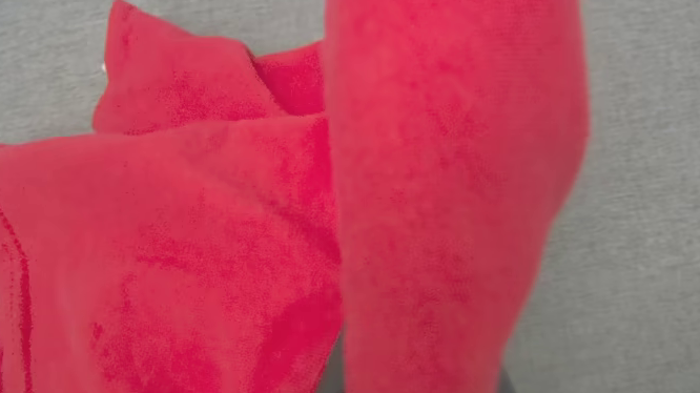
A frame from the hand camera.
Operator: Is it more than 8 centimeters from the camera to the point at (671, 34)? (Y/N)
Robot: Y
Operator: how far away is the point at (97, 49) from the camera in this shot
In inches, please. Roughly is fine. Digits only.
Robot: 9
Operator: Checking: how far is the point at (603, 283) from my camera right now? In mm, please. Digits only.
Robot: 171
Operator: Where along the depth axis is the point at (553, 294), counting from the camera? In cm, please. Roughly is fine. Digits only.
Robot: 17
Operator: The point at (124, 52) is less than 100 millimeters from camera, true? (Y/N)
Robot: N
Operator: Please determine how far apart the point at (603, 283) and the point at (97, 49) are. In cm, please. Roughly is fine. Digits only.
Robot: 21
